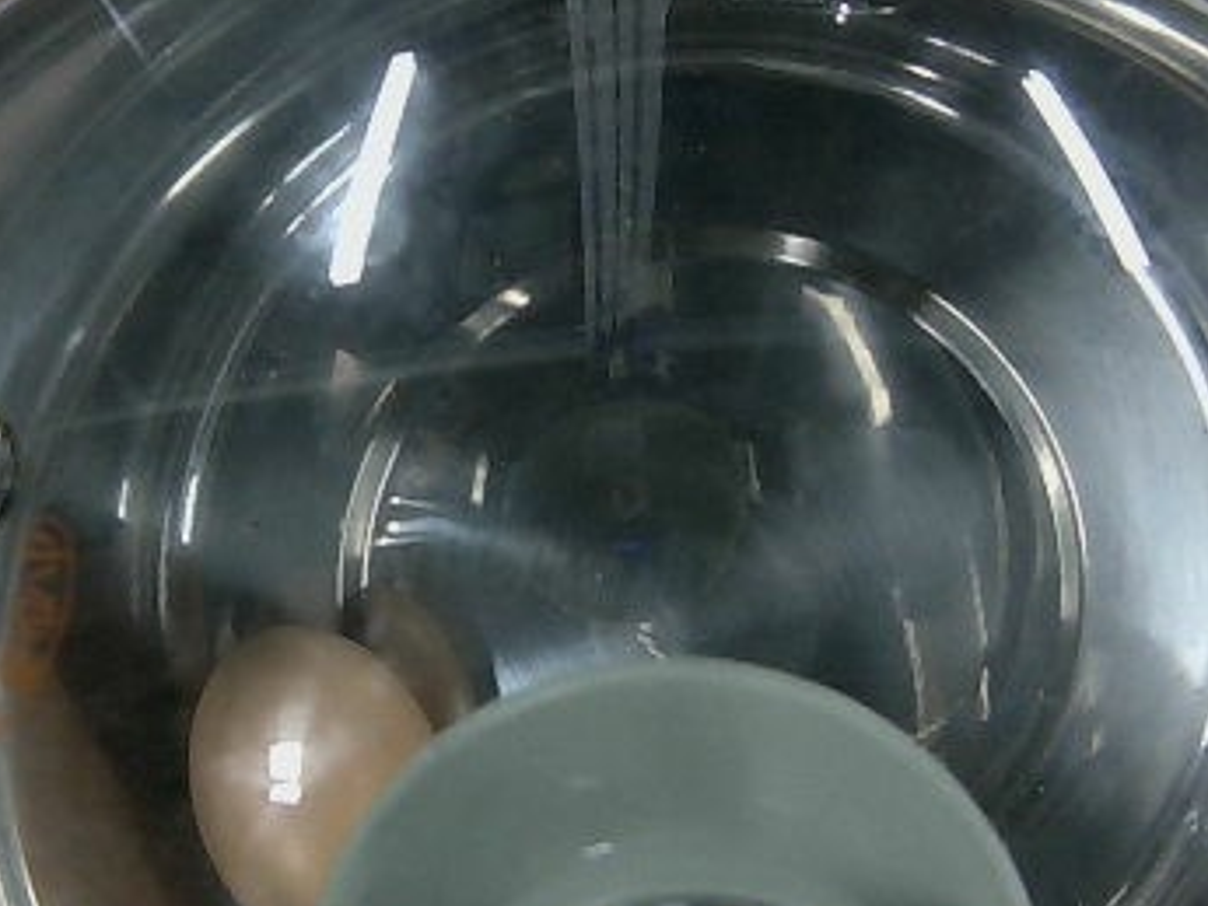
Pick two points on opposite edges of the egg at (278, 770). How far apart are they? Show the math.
Physical size ≈ 4.4 cm
Edge pixels: (218, 866), (358, 645)
Size in pixels = √((358 - 218)² + (866 - 645)²) = 262 px
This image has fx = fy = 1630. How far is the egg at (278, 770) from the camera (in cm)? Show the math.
Distance from the camera = focal length × physical size / size in pixels = 1630 × 4.4 / 262 = 27.4 cm
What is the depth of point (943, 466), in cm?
28.9
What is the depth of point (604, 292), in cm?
28.3
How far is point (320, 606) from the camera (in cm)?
28.8
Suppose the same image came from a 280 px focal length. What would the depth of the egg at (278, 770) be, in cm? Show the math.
Distance from the camera = focal length × physical size / size in pixels = 280 × 4.4 / 262 = 4.7 cm
